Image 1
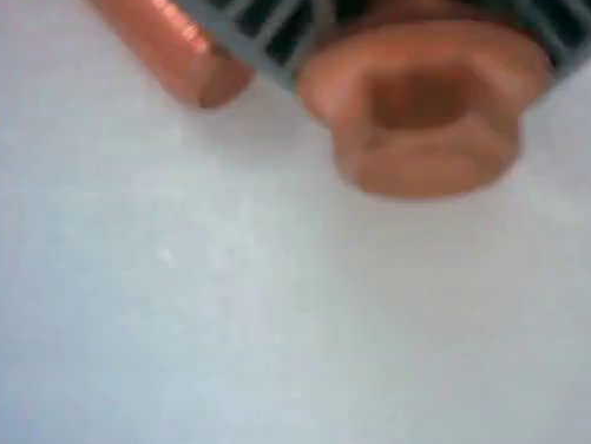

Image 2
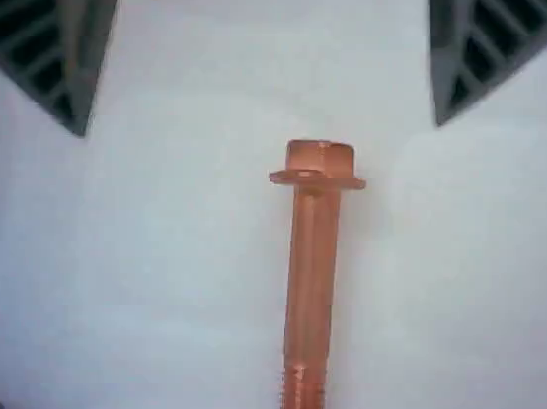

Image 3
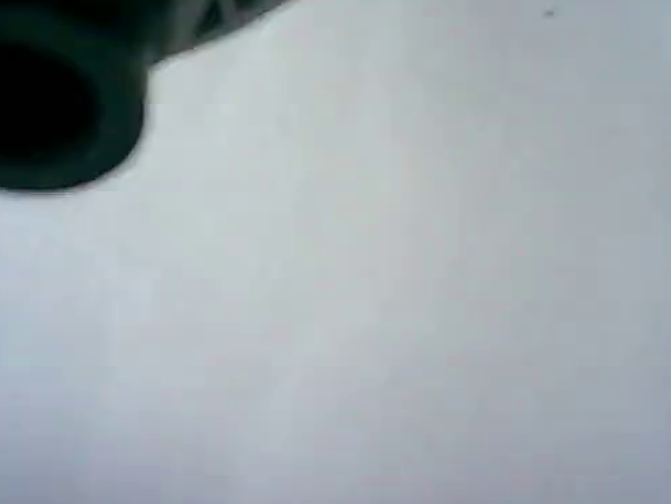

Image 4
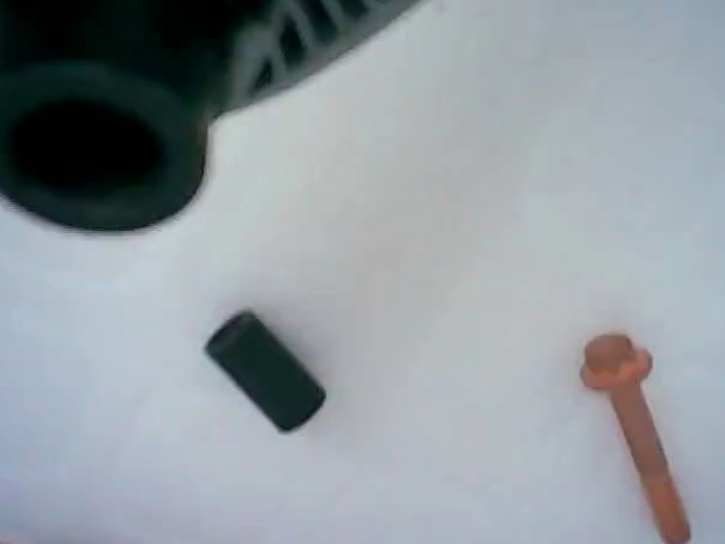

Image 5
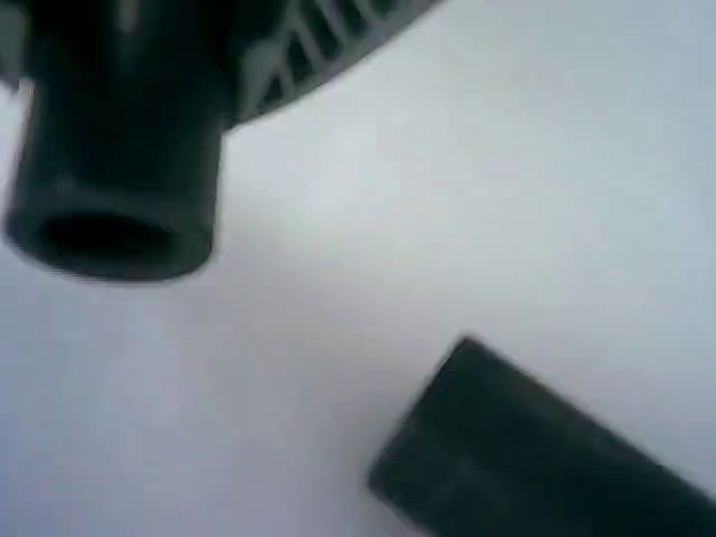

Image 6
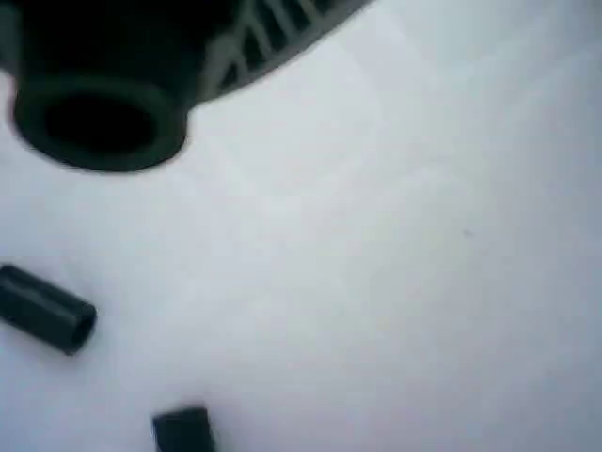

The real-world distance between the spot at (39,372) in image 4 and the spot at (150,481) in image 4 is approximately eighty-nine millimetres.
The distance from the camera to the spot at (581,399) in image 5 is one hundred eighty-four millimetres.
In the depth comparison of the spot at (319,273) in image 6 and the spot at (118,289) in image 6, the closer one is the spot at (118,289) in image 6.
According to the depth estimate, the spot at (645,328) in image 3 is two hundred ten millimetres from the camera.
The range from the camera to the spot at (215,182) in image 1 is one hundred fifty millimetres.
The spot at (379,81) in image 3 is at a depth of one hundred seventy-five millimetres.
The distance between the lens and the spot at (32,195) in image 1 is one hundred forty-nine millimetres.
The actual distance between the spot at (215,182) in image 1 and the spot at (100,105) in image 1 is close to thirty-six millimetres.
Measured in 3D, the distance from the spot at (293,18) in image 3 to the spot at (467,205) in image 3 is seventy-six millimetres.
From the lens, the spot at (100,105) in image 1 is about one hundred forty millimetres away.
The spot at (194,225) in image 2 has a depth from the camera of two hundred thirty-four millimetres.
